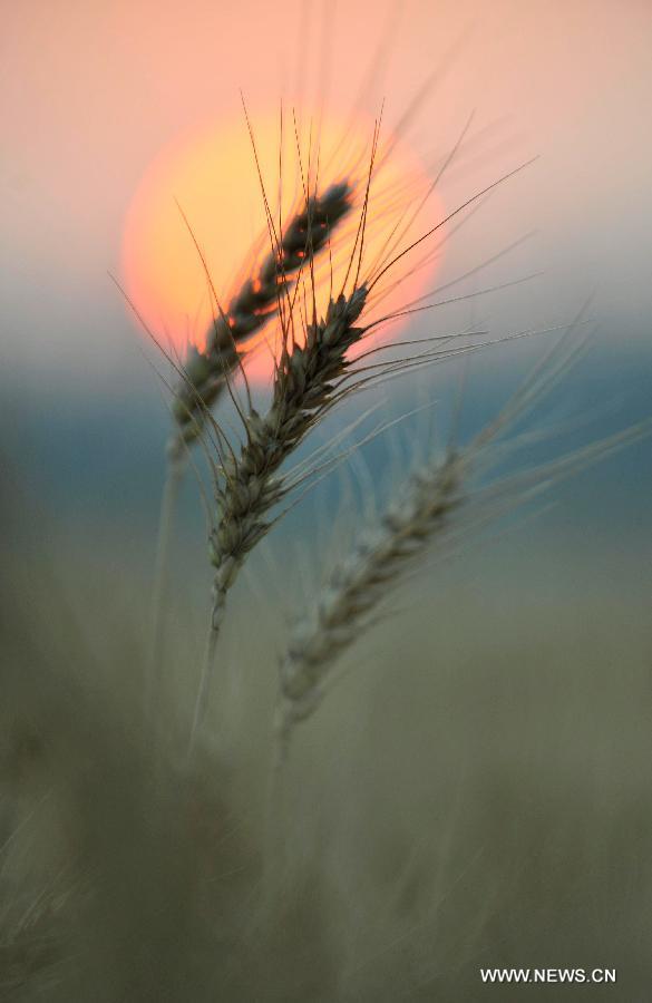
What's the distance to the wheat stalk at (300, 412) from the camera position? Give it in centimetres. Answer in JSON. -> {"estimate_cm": 32.5}
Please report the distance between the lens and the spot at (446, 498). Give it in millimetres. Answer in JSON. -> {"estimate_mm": 408}
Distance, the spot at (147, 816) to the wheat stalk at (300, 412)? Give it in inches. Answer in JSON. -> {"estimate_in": 4.3}
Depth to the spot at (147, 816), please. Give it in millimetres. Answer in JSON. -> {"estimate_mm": 308}
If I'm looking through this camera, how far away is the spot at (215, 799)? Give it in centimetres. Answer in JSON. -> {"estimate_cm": 32.3}
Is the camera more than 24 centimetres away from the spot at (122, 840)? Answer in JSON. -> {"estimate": true}
